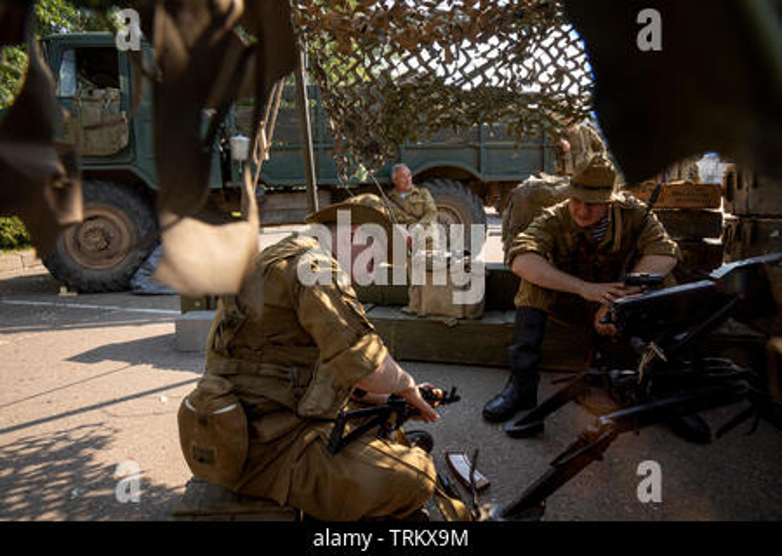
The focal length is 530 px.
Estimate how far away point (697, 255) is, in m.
3.742
